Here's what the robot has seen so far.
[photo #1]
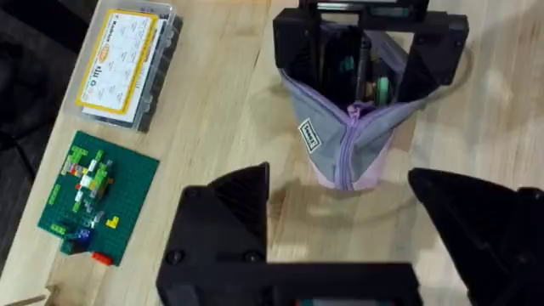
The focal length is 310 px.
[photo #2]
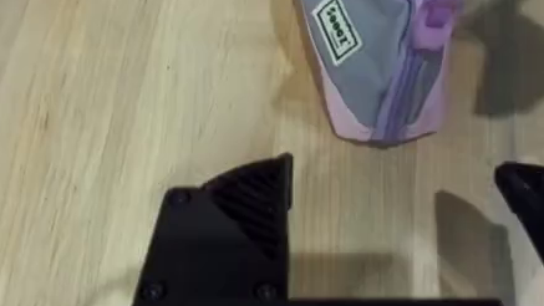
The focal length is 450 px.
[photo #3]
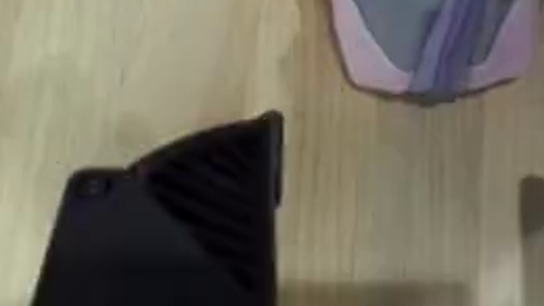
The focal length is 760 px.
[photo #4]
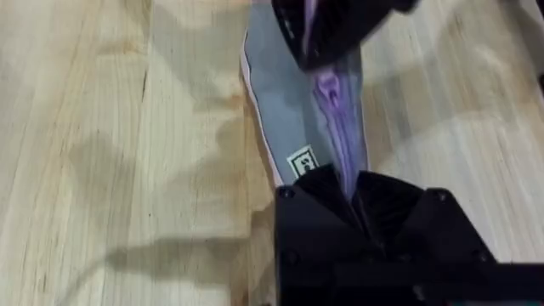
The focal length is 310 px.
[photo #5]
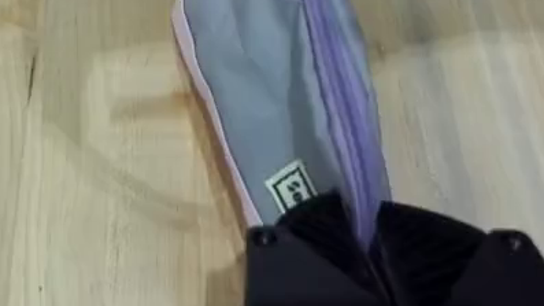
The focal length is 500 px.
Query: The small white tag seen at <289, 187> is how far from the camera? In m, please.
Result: 0.213 metres
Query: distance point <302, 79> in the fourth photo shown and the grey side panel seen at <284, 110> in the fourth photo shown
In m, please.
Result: 0.024 metres
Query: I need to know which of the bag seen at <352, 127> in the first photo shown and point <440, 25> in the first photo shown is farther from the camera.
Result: the bag seen at <352, 127> in the first photo shown
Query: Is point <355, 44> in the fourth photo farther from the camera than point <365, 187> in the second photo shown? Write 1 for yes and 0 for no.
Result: 0
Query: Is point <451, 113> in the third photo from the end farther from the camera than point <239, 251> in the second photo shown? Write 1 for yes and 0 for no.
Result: 1
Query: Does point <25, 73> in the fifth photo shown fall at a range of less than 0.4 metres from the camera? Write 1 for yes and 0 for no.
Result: 1
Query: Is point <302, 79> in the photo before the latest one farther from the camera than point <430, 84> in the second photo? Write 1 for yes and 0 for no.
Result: 0
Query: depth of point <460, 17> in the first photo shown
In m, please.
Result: 0.267 metres
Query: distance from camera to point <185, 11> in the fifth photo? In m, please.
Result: 0.255 metres
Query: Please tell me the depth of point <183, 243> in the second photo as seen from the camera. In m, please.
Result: 0.130 metres
